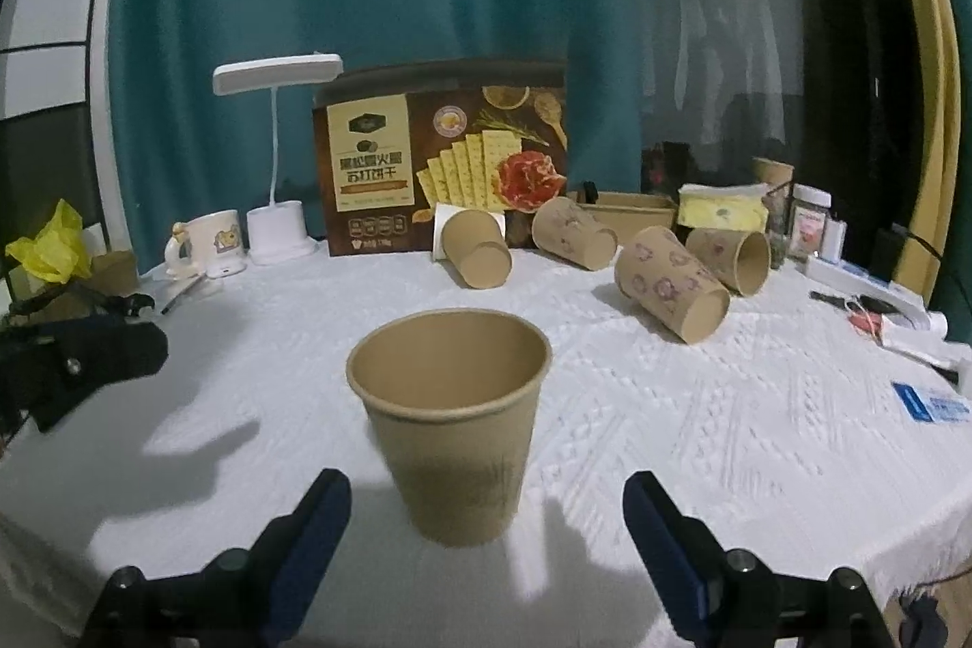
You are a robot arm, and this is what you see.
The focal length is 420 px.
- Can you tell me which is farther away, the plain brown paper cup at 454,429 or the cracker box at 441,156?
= cracker box
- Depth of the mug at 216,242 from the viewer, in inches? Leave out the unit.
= 20.4
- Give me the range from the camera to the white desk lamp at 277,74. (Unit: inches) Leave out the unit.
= 14.1
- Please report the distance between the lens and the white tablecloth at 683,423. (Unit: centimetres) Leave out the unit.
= 23.1
